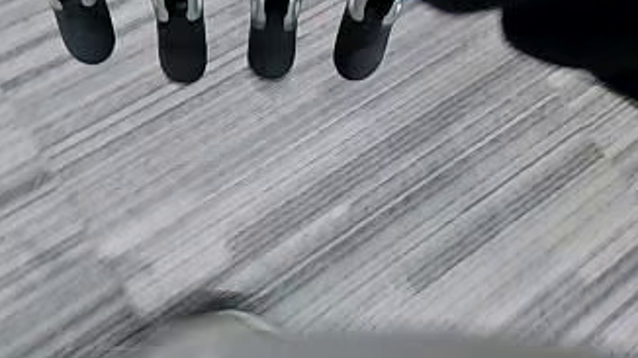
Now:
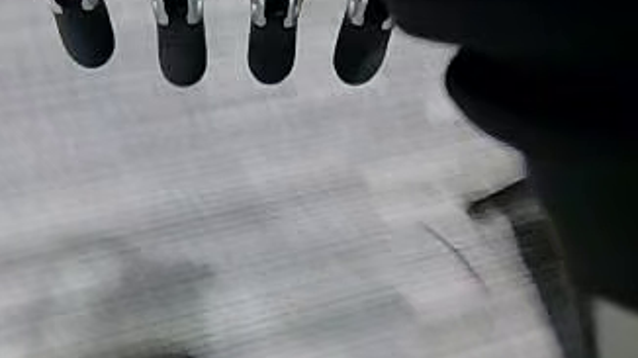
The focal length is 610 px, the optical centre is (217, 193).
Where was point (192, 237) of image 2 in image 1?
[400, 153]
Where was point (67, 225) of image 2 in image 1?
[299, 174]
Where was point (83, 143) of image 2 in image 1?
[281, 103]
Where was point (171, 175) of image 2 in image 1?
[361, 107]
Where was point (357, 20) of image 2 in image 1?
on the gripper
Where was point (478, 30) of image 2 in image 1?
on the gripper
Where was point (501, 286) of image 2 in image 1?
out of view
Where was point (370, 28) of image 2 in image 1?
on the gripper
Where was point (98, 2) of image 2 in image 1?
on the gripper
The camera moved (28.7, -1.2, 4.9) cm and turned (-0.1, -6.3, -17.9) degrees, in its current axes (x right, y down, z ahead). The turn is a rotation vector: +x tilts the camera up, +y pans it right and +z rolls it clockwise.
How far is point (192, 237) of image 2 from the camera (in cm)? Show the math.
Match in image 1: (400, 153)
Lens distortion: small
With the camera's turn undone = (400, 153) rotated by (0.1, 6.3, 17.9) degrees = (479, 222)
Parallax in x = 479 − 192 = 287 px
Pixels from centre = 479 − 217 = 262 px
Depth = (focal length × move right − pixels from centre × move ahead) / parallax = (610 × 28.7 − 262 × 4.9) / 287 = (17507 − 1283.8) / 287 = 16223.2 / 287 = 56.5 cm
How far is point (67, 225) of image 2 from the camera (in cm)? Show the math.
Match in image 1: (299, 174)
Lens distortion: small
With the camera's turn undone = (299, 174) rotated by (0.1, 6.3, 17.9) degrees = (370, 210)
Parallax in x = 370 − 67 = 303 px
Pixels from centre = 370 − 217 = 153 px
Depth = (focal length × move right − pixels from centre × move ahead) / parallax = (610 × 28.7 − 153 × 4.9) / 303 = (17507 − 749.7) / 303 = 16757.3 / 303 = 55.3 cm
